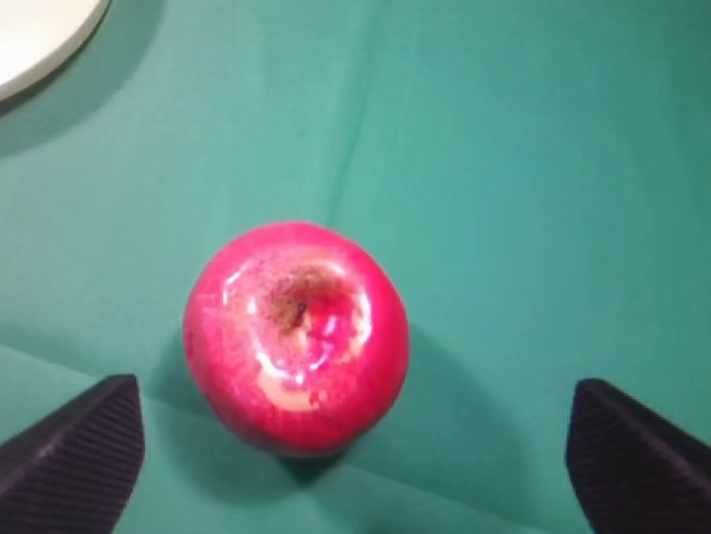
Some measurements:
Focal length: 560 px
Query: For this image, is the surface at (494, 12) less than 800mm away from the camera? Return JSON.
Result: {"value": true}
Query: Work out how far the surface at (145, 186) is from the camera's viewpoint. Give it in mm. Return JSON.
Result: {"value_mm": 288}
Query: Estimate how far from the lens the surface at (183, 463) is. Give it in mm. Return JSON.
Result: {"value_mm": 246}
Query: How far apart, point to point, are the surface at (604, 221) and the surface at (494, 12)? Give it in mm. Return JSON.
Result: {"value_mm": 146}
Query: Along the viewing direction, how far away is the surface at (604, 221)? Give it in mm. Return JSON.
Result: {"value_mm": 301}
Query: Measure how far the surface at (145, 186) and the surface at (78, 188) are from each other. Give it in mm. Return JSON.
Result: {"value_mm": 33}
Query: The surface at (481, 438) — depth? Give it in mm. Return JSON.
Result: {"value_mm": 259}
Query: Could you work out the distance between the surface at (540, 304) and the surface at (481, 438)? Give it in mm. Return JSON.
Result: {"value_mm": 73}
